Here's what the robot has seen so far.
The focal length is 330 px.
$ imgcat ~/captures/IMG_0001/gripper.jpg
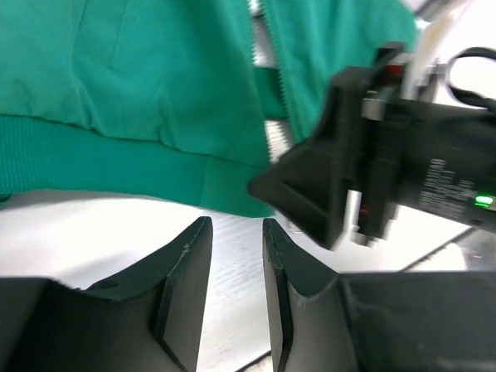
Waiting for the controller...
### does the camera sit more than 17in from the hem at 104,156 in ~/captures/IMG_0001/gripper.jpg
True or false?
false

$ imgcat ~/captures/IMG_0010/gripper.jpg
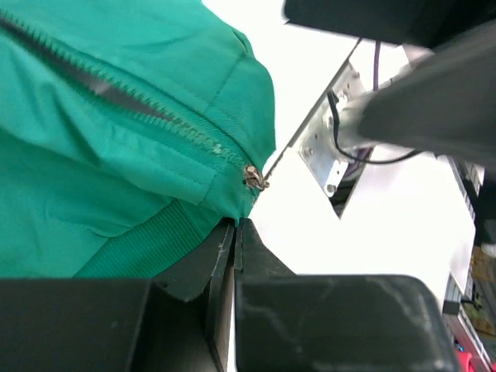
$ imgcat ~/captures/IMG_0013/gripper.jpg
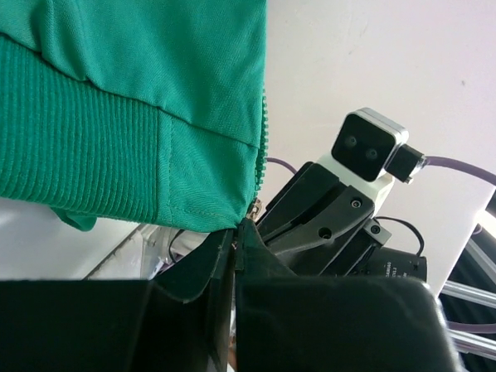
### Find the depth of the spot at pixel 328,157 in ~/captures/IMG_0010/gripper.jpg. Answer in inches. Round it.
16in

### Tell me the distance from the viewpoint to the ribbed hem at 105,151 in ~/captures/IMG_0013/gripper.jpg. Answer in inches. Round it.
5in

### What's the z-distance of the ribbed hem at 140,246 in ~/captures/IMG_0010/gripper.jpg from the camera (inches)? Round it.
8in

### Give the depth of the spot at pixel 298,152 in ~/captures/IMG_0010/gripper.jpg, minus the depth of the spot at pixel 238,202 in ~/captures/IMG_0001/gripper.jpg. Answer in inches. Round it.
5in

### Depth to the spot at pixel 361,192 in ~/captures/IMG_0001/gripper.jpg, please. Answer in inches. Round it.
7in

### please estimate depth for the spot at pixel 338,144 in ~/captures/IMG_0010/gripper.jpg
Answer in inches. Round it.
17in

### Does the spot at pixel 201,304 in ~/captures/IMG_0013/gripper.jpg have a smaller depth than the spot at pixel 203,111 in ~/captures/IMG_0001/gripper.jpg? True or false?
true

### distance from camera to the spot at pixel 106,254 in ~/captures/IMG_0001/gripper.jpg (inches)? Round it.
8in

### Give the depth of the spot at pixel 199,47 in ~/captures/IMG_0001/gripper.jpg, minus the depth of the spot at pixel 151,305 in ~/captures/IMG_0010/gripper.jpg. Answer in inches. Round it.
7in

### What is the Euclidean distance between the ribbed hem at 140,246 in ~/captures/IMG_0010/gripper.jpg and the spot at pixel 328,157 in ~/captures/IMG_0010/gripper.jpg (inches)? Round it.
11in

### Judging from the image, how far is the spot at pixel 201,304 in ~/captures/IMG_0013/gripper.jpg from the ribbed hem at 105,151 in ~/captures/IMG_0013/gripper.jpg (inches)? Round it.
3in

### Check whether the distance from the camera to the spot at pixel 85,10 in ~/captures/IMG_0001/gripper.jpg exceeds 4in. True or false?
true

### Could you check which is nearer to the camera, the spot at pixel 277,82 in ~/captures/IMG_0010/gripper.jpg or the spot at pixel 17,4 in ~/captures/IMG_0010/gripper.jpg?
the spot at pixel 17,4 in ~/captures/IMG_0010/gripper.jpg

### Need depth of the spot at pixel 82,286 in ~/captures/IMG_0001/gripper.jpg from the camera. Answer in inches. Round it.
8in

